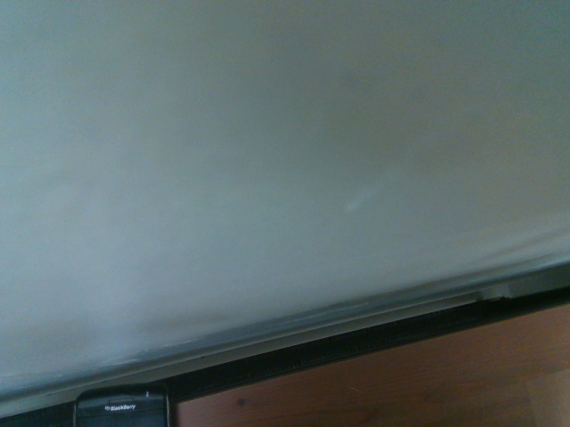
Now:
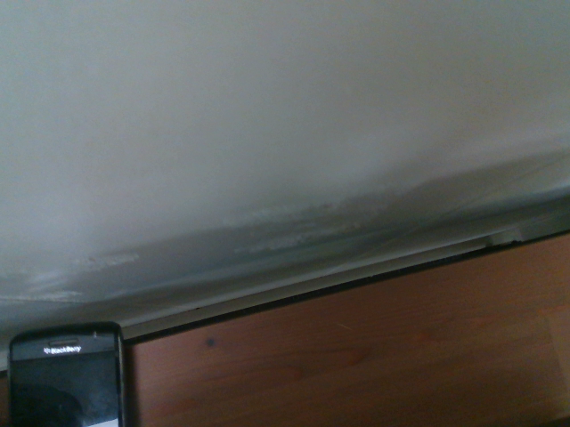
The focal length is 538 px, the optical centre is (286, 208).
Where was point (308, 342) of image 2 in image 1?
[324, 403]
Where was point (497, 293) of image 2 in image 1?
[482, 362]
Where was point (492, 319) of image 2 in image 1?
[478, 385]
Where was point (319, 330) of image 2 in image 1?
[333, 392]
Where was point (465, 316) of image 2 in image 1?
[456, 381]
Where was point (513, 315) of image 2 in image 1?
[496, 381]
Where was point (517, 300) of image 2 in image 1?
[499, 368]
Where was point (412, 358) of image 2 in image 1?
[412, 418]
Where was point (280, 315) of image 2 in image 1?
[301, 379]
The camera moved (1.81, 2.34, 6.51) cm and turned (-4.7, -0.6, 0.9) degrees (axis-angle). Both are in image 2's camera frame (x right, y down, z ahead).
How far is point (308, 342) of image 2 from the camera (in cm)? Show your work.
In image 1: (324, 403)
Lens distortion: small
Corrected for the turn = (324, 403) rotated by (4.7, 0.6, -0.9) degrees = (331, 354)
Disparity in x = 331 − 308 = 23 px
Pixels from centre = 331 − 286 = 45 px
Depth = (focal length × move right − pixels from centre × move ahead) ÷ disparity = (538 × 1.81 − 45 × 6.51) ÷ 23 = (973.78 − 292.95) ÷ 23 = 680.83 ÷ 23 = 29.6 cm
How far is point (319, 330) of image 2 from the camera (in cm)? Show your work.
In image 1: (333, 392)
Lens distortion: small
Corrected for the turn = (333, 392) rotated by (4.7, 0.6, -0.9) degrees = (340, 343)
Disparity in x = 340 − 319 = 21 px
Pixels from centre = 340 − 286 = 54 px
Depth = (focal length × move right − pixels from centre × move ahead) ÷ disparity = (538 × 1.81 − 54 × 6.51) ÷ 21 = (973.78 − 351.54) ÷ 21 = 622.24 ÷ 21 = 29.6 cm
